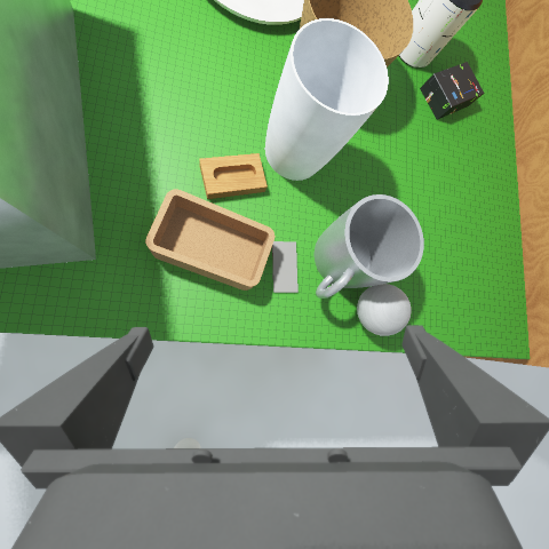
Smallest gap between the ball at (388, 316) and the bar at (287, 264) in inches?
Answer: roughly 3.1 inches
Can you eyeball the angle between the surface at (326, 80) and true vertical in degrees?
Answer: roughly 2 degrees
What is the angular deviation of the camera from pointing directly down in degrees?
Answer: roughly 16 degrees
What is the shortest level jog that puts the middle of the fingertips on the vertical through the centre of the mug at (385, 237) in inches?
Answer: roughly 7.4 inches
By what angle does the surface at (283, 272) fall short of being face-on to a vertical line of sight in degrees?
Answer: roughly 0 degrees
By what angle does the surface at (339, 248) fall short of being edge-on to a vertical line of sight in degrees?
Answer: roughly 0 degrees
